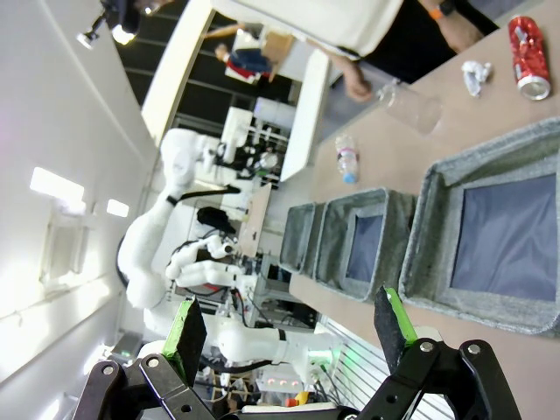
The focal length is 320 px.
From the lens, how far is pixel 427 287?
462 mm

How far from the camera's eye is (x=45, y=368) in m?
2.30

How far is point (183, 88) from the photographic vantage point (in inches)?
216.35

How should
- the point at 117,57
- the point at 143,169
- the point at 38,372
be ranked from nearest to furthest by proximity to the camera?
1. the point at 38,372
2. the point at 117,57
3. the point at 143,169

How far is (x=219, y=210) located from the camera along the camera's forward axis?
5773mm

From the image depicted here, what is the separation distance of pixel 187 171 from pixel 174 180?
0.05 meters

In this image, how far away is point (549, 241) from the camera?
279mm

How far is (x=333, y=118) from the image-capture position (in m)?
3.79

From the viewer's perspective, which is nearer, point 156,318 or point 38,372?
point 156,318

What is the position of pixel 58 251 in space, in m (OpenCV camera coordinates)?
(-2.063, 0.311, 2.512)

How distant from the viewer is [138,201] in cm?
526.1

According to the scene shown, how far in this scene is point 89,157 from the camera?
2.90 m

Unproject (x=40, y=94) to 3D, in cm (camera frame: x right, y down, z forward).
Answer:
(-171.3, -90.0, 173.6)

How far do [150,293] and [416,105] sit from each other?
0.86 m

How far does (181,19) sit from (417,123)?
6324 mm

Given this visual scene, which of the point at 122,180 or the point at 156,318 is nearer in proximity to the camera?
the point at 156,318

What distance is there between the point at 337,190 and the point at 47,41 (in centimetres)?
221.0

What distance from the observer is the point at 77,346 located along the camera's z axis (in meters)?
3.16

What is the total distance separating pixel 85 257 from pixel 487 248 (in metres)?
3.72

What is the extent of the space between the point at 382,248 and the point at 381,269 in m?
0.04

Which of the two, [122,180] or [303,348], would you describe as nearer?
[303,348]

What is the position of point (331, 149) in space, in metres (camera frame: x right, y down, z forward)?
(0.195, -0.251, 1.134)

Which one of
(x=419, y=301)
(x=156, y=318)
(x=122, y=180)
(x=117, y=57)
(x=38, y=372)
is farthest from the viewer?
(x=122, y=180)
